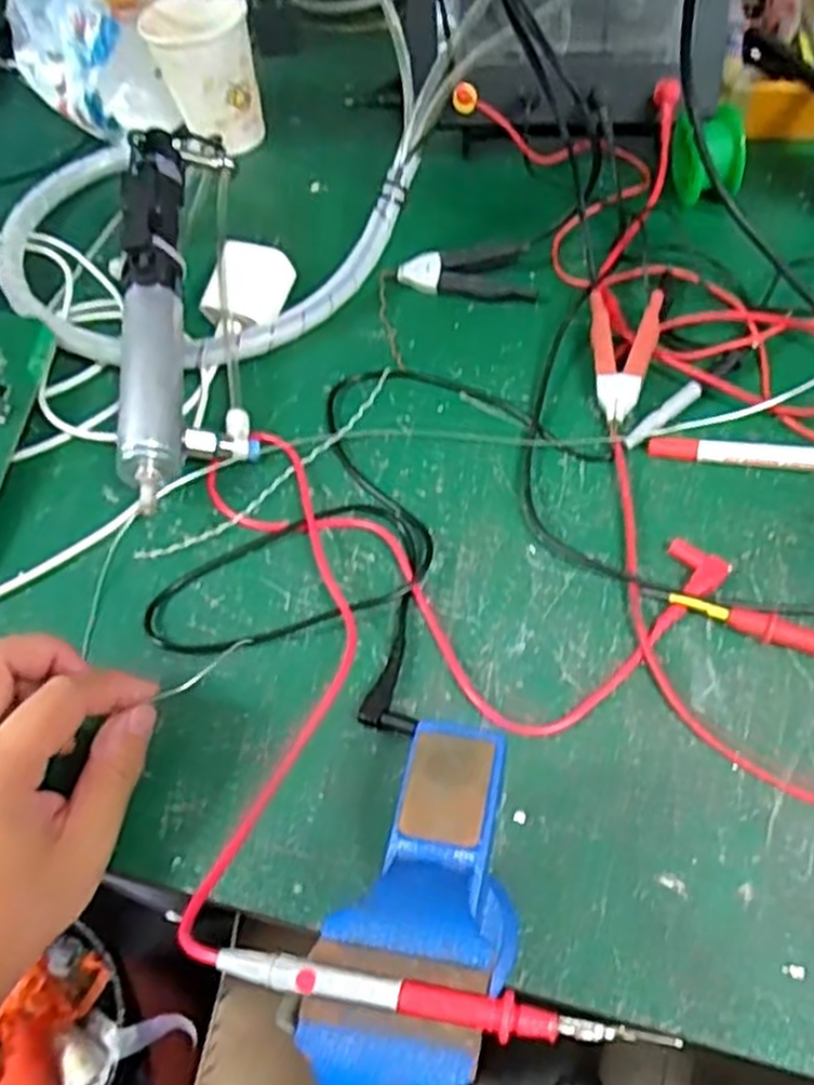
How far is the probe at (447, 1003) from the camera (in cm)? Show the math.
Edges: (241, 950), (673, 1047)
Physical span ≈ 12.7 cm
Apparent span = √((673 − 241)² + (1047 − 950)²) = 443 px
Focal length ≈ 830 px
Distance from the camera = focal length × physical span ÷ apparent span = 830 × 12.7 ÷ 443 = 23.8 cm
